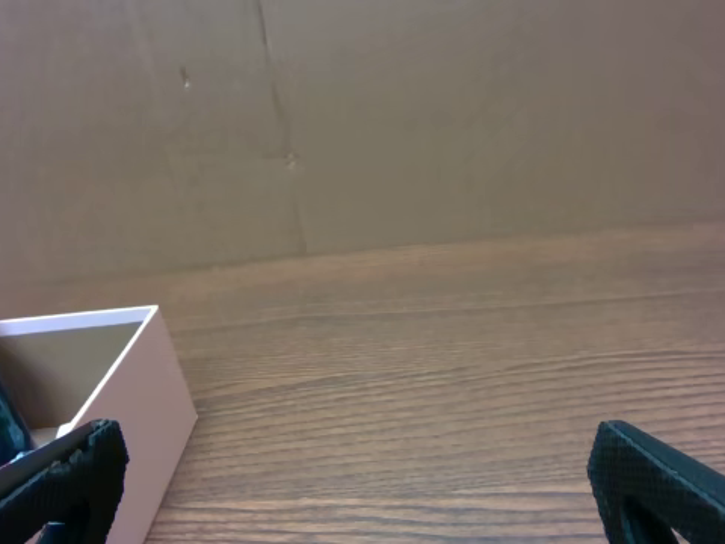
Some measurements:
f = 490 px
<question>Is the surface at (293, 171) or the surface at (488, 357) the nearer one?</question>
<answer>The surface at (488, 357)</answer>
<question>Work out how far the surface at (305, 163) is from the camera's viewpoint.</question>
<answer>Approx. 581 millimeters</answer>
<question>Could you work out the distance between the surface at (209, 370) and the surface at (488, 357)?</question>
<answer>Approx. 245 millimeters</answer>
